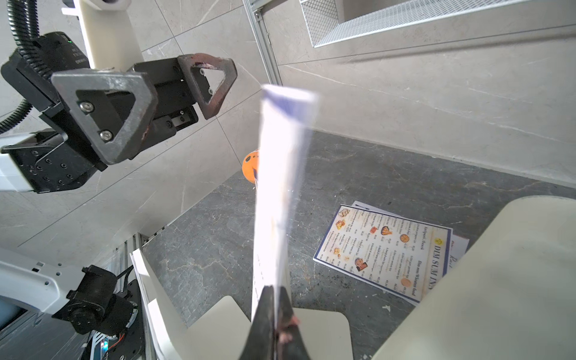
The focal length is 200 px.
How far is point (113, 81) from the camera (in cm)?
13.3
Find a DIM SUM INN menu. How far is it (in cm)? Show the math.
Location: (388, 250)
Endpoints: (372, 285), (397, 216)
Apparent size = √((397 − 372)² + (285 − 216)²) = 73 px
Physical size ≈ 13.9 cm
Distance = focal length × physical size ÷ apparent size = 200 × 13.9 ÷ 73 = 38.1 cm
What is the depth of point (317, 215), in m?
0.482
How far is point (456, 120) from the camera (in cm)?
43.0
